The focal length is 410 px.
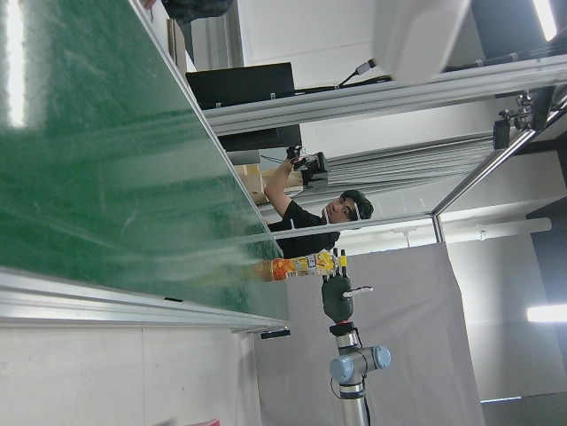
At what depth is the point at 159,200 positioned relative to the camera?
1.158 ft

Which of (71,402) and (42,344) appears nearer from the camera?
(42,344)

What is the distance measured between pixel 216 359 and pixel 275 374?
67.3 cm

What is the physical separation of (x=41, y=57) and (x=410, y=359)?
1.822 meters

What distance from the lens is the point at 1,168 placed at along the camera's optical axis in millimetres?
174

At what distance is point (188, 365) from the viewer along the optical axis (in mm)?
955

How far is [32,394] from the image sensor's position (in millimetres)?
453

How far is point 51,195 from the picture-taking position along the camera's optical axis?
206 mm

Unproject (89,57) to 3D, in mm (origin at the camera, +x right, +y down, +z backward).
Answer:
(-126, -100, -263)

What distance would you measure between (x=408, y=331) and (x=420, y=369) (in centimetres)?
16.0

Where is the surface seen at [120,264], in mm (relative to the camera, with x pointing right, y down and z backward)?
(-108, 34, -269)

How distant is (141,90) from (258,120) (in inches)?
18.91

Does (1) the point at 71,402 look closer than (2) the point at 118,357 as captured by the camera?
Yes

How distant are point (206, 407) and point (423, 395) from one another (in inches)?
41.75

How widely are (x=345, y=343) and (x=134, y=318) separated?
4.179 feet

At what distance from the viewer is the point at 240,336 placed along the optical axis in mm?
1559

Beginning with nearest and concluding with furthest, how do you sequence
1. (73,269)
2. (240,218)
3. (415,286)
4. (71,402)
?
(73,269) → (71,402) → (240,218) → (415,286)

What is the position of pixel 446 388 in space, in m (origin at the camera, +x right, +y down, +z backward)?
(0.675, 0.735, -1.710)

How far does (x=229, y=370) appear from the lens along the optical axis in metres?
1.337

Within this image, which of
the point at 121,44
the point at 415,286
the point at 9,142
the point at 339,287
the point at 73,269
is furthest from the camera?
the point at 415,286

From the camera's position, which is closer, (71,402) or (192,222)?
(192,222)

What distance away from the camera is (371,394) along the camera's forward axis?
1735mm

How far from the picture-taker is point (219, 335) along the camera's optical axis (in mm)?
1256
